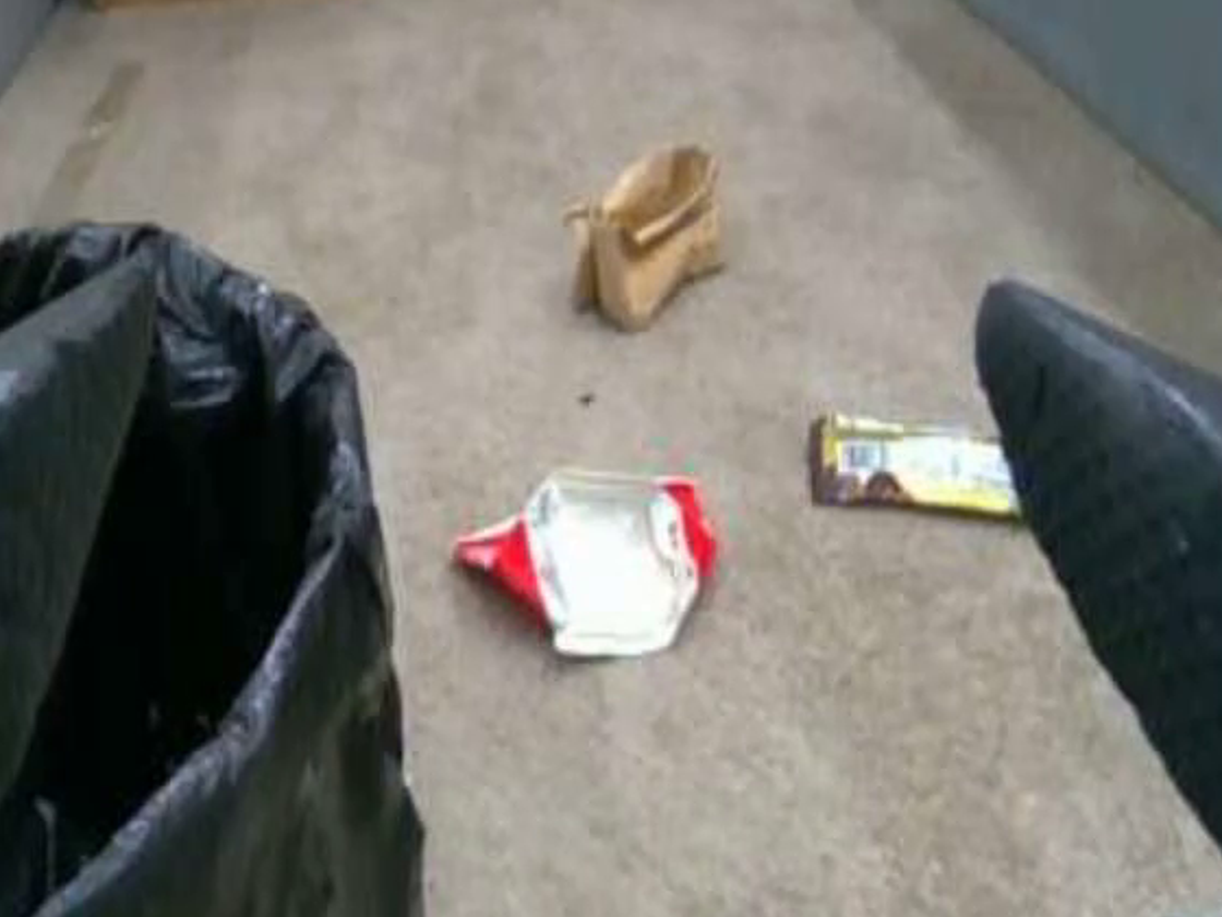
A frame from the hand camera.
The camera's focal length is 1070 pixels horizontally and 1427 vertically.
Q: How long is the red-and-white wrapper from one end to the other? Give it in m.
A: 0.158
